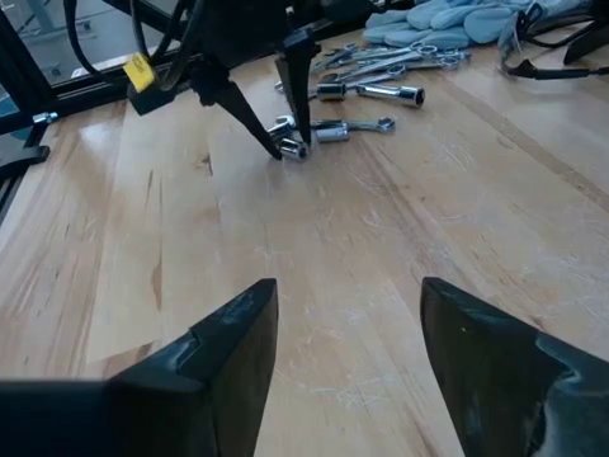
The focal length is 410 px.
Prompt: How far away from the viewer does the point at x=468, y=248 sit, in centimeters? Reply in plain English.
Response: Along the camera's viewing axis, the point at x=468, y=248 is 23.5 centimeters out.

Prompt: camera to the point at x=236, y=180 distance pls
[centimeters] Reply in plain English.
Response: The distance from the camera to the point at x=236, y=180 is 33.0 centimeters.

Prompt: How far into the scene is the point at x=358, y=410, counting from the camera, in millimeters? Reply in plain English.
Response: Looking through the camera, the point at x=358, y=410 is about 181 millimeters away.

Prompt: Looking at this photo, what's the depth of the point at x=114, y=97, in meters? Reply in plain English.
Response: The z-distance from the camera to the point at x=114, y=97 is 0.509 meters.

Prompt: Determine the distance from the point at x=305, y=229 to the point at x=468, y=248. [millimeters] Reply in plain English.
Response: The estimated distance from the point at x=468, y=248 to the point at x=305, y=229 is 102 millimeters.

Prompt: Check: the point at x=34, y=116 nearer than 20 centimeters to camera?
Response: No.

